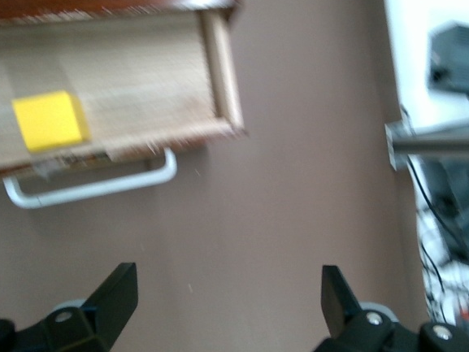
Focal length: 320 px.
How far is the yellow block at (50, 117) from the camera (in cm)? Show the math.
Actual size ≈ 5.1 cm
Endpoints: (45, 93), (57, 146)
Apparent size = √((57 − 45)² + (146 − 93)²) = 54 px
Depth = focal length × actual size / apparent size = 320 × 5.1 / 54 = 30.2 cm
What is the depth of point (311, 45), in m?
0.558
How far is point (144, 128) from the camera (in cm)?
37.2
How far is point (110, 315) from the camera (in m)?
0.121
